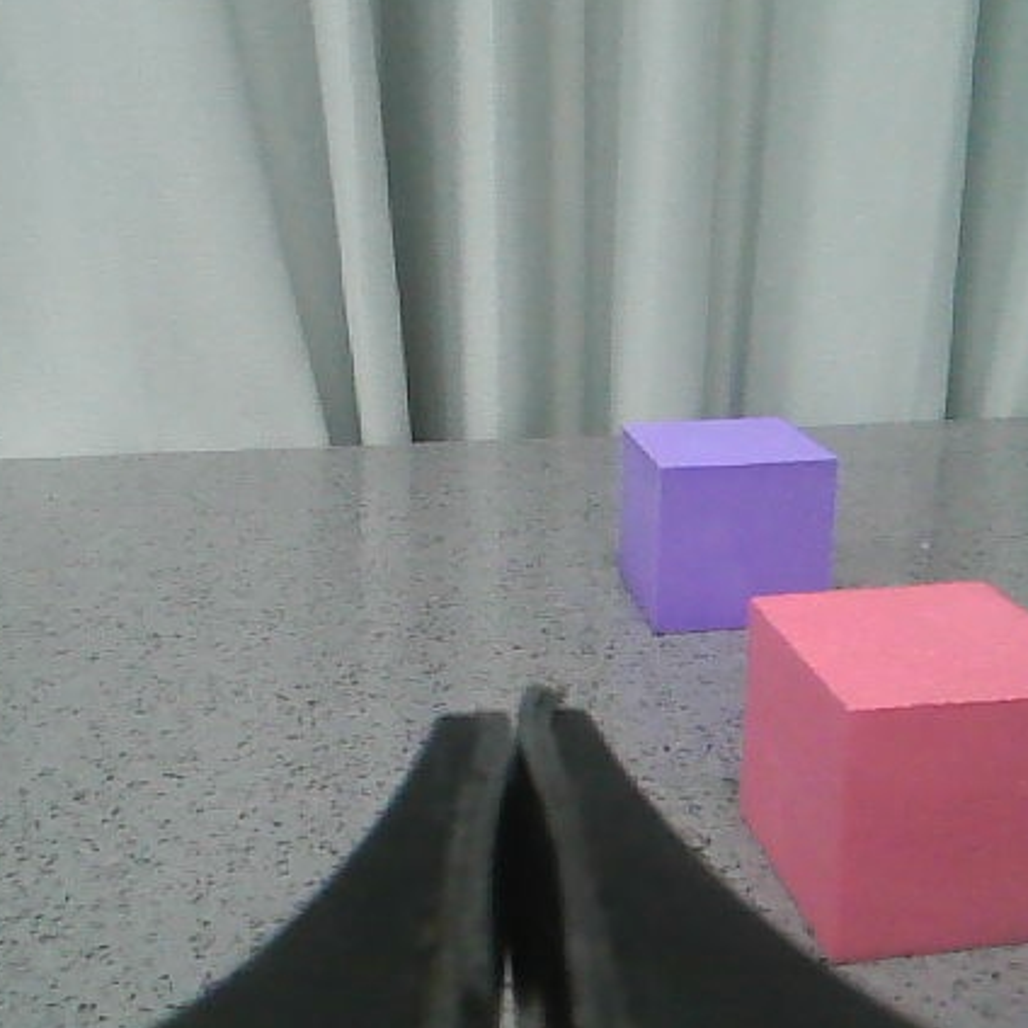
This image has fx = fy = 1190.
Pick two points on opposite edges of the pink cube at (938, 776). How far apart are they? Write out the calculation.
Physical size ≈ 8.2 cm
Edge pixels: (926, 585), (950, 950)
Size in pixels = √((950 − 926)² + (950 − 585)²) = 366 px
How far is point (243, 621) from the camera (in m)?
0.423
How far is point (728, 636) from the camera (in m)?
0.403
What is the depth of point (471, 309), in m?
0.644
